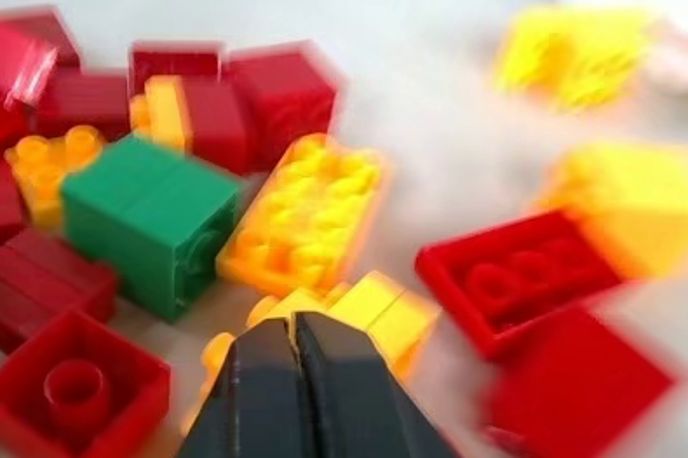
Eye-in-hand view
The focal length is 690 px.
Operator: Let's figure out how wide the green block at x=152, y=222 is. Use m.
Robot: 0.042
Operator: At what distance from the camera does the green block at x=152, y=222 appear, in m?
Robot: 0.163
